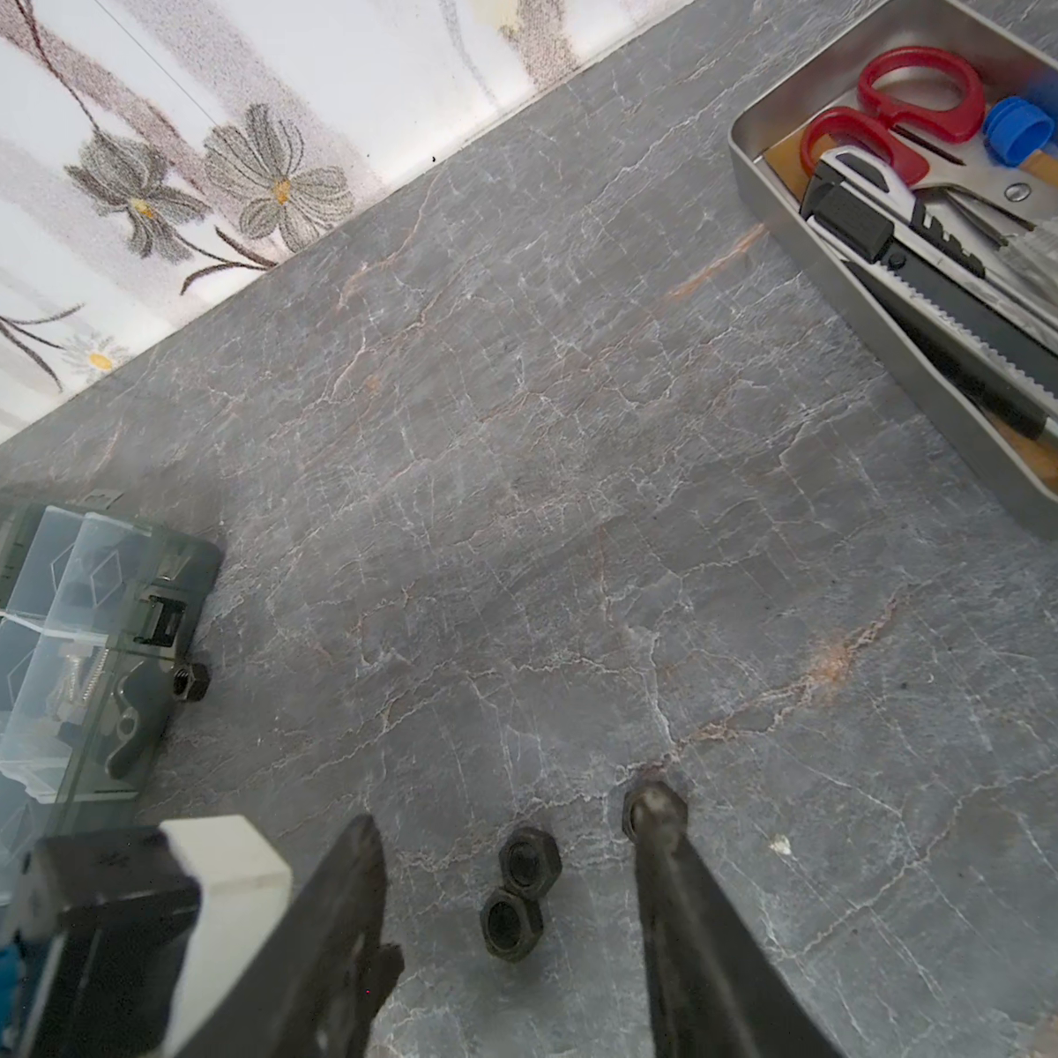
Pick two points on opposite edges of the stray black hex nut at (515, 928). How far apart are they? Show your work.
Physical span ≈ 2.4 cm
Edges: (480, 916), (539, 937)
Span in the image = √((539 − 480)² + (937 − 916)²) = 63 px
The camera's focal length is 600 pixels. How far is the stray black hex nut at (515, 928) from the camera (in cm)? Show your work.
Distance from the camera = focal length × physical span / span in the image = 600 × 2.4 / 63 = 22.9 cm
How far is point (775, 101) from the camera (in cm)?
25.9
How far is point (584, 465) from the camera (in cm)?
28.1
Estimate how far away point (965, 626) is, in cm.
19.3
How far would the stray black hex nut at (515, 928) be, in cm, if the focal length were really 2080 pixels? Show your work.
Distance from the camera = focal length × physical span / span in the image = 2080 × 2.4 / 63 = 79.2 cm
